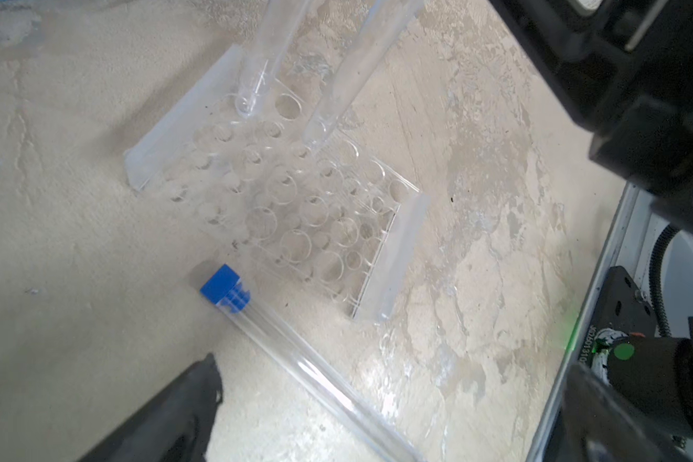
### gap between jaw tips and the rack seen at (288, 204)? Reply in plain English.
That's about 5.1 in.

